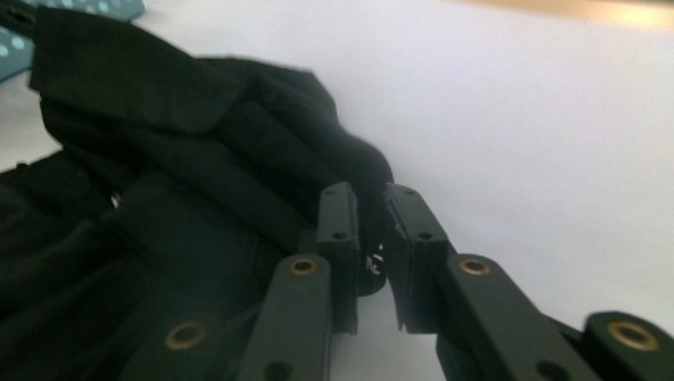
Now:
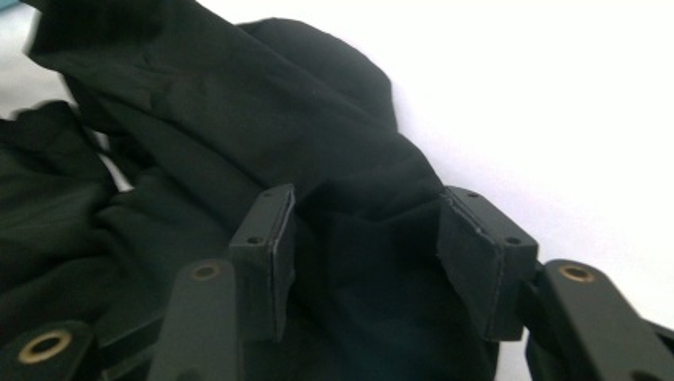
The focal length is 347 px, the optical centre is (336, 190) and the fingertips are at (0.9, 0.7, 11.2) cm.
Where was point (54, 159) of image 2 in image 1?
[66, 205]
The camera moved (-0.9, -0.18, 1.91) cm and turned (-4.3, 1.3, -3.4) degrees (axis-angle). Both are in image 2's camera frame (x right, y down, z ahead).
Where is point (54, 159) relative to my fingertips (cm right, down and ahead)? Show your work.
Match in image 1: (66, 205)
Lens distortion: small, but the shift is too small to rely on once the turn is undone
Depth by eye ≈ 19.1 cm
Right of the camera ≈ -15.7 cm
Down from the camera ≈ -1.7 cm
Offset = (right, down, depth) - fingertips = (-15.7, -1.7, 19.1) - (0.9, 0.7, 11.2) = (-16.6, -2.4, 7.9) cm
Between the fingers? no
